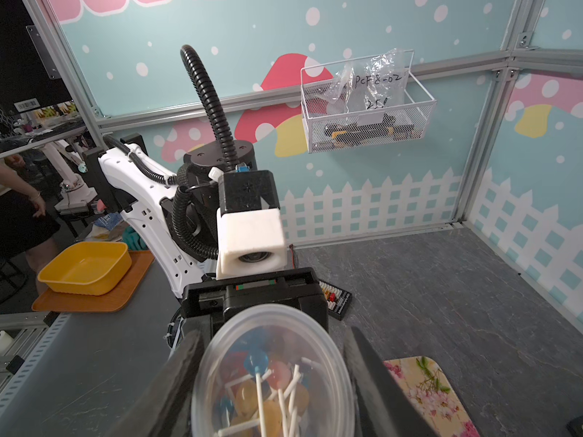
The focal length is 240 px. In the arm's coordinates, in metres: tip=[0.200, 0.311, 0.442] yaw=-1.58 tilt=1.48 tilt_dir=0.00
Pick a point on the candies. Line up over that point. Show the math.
Candies: at (263, 386)
Where the gripper would land: (269, 351)
Gap right in the picture ≈ -0.002 m
Gap up in the picture ≈ -0.011 m
Picture right, in the arm's axes = (cos(yaw), sin(yaw)) = (cos(-1.58), sin(-1.58)) = (-0.009, -1.000)
Picture up, in the arm's axes = (-sin(yaw), cos(yaw)) = (1.000, -0.009)
Move = gap right · picture right + gap up · picture up = -0.002 · (-0.009, -1.000) + (-0.011) · (1.000, -0.009) = (-0.011, 0.002) m
New position = tip + move = (0.200, 0.311) + (-0.011, 0.002) = (0.189, 0.313) m
Length of the move = √((-0.011)² + 0.002²) = 0.011 m
Lined up before moving (within 0.02 m)? 0.011 < 0.02, so yes
